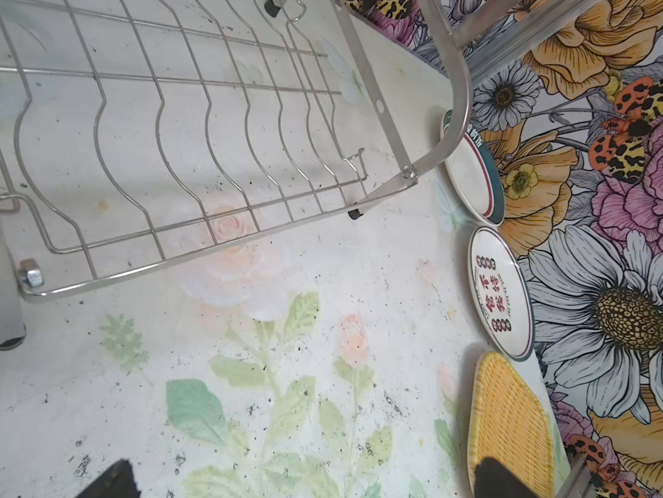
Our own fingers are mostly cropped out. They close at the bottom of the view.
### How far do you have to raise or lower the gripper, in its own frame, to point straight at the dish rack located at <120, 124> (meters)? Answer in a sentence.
In the tool frame, the vertical correction needed to align with the dish rack located at <120, 124> is 0.070 meters up.

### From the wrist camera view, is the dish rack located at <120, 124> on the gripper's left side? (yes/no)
yes

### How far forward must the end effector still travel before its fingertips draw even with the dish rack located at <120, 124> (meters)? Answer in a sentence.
The axial distance from the jaws to the dish rack located at <120, 124> is 0.201 meters.

